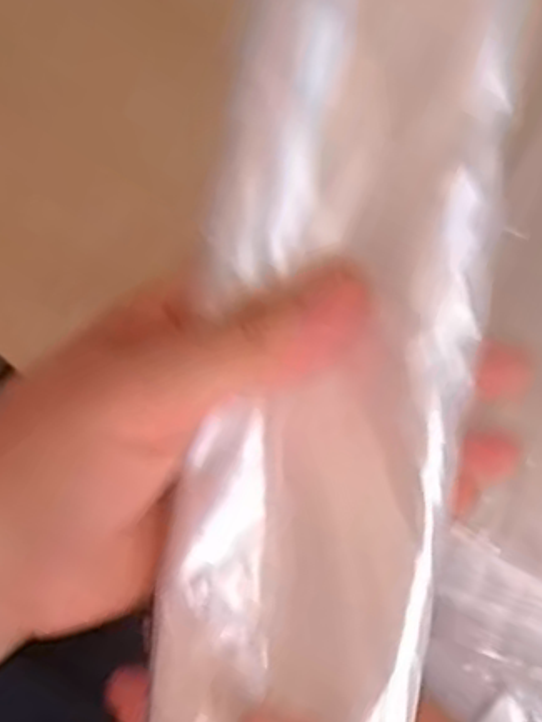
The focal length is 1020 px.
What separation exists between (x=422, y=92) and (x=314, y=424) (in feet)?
0.258

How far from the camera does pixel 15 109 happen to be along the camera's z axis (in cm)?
64.7

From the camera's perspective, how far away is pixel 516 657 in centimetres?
29.8

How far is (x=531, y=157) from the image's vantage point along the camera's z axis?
376 millimetres

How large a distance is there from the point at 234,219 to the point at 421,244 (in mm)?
47

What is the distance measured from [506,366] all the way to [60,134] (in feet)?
1.436

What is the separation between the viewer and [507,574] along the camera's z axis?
0.298 metres

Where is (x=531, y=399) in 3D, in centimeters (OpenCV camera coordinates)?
(8.1, 1.2, 31.0)

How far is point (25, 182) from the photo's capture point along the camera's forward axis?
2.214 ft

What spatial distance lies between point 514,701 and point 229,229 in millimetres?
212

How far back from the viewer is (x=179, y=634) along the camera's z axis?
0.825 ft

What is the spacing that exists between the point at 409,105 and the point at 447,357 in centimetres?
5.6

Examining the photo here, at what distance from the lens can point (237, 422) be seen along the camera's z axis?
0.254 metres

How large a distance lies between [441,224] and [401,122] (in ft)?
0.080

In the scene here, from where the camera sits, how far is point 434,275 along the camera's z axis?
23.1 centimetres

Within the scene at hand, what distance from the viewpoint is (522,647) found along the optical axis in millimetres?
297

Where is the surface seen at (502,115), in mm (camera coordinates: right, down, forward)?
(51, -53, 224)

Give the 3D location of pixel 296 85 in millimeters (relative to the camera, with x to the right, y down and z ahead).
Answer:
(6, -62, 238)
